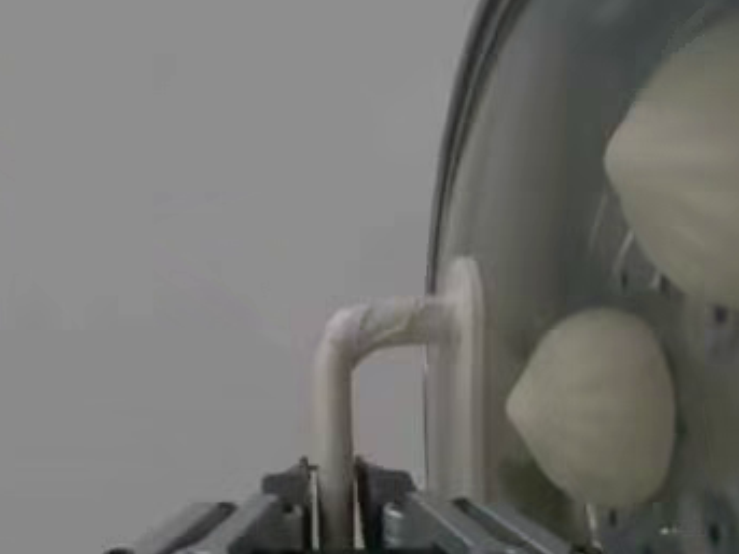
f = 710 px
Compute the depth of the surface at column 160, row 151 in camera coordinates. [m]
The camera is 0.485 m from the surface at column 160, row 151.
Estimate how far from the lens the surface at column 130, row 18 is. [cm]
The camera is 48.2 cm from the surface at column 130, row 18.
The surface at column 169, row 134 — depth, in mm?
Close to 486 mm.
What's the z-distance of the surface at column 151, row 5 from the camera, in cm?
It's about 48.3 cm away.
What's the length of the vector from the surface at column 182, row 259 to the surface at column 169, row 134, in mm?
Approximately 87 mm.
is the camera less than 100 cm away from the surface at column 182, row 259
Yes.
